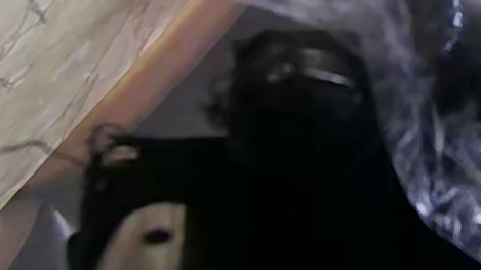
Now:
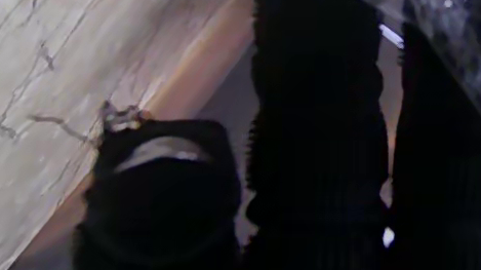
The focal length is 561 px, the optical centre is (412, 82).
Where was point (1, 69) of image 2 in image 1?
out of view
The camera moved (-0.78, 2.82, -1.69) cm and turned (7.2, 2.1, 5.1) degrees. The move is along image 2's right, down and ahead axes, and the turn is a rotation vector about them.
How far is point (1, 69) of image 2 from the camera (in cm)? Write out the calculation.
Match in image 1: out of view, so can't triangulate
Estimated depth ≈ 24.6 cm
